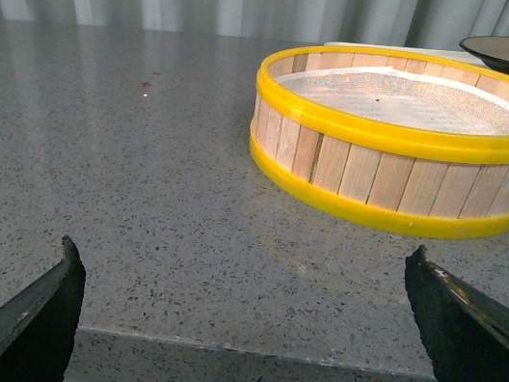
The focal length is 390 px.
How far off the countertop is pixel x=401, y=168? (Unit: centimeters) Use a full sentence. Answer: Pixel x=401, y=168 is 4.4 cm above the countertop.
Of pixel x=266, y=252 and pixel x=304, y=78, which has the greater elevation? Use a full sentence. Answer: Of pixel x=266, y=252 and pixel x=304, y=78, pixel x=304, y=78 is higher.
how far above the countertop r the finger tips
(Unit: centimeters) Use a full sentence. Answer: The tool tip's height over the countertop is 7.2 cm.
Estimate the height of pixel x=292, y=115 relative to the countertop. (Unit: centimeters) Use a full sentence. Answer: Relative to the countertop, the height of pixel x=292, y=115 is 5.7 cm.
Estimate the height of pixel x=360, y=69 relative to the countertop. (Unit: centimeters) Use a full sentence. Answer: Pixel x=360, y=69 is 4.7 cm above the countertop.
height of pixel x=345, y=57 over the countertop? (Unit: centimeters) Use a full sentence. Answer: Pixel x=345, y=57 is 5.8 cm above the countertop.
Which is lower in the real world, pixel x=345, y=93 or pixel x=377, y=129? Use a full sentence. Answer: The one that's lower is pixel x=345, y=93.
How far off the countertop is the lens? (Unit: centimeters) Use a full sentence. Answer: The camera is 14.3 cm above the countertop.
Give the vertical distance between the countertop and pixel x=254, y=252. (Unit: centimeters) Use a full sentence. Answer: Pixel x=254, y=252 is 0.0 cm above the countertop.
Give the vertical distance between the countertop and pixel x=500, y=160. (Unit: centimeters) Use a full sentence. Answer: Measured up from the countertop, pixel x=500, y=160 is at 5.5 cm.
